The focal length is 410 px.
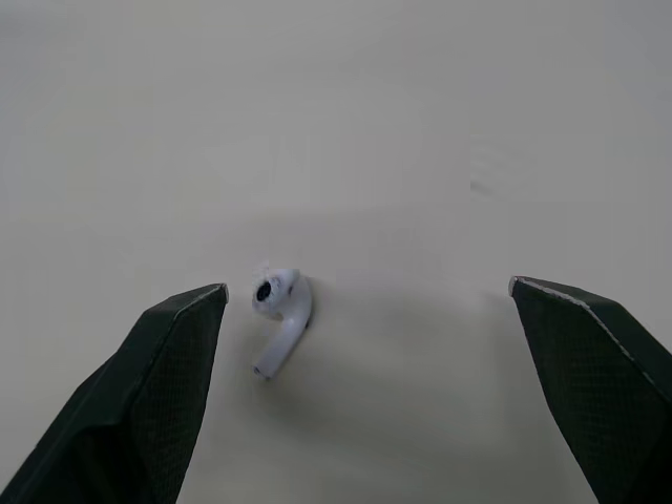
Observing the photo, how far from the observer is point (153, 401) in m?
0.063

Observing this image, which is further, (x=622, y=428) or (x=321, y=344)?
(x=321, y=344)

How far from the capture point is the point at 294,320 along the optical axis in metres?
0.118

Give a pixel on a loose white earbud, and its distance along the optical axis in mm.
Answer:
(297, 307), 118 mm

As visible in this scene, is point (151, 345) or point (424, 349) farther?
point (424, 349)

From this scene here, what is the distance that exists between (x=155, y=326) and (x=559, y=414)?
0.258 ft

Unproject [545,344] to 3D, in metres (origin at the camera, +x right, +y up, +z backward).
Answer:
(0.044, -0.019, -0.087)

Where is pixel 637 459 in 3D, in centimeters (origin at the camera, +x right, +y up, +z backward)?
(4.5, -3.1, -6.1)

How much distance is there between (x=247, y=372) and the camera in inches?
4.51

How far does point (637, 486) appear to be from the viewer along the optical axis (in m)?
0.060

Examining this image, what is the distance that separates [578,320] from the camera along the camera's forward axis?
0.075 metres

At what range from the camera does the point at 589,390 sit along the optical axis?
71mm

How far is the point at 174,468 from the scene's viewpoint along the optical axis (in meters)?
0.069

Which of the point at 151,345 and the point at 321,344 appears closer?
the point at 151,345

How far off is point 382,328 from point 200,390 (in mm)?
57

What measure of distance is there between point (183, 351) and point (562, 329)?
0.072 m

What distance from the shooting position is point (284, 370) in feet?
0.379

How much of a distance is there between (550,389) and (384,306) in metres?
0.052
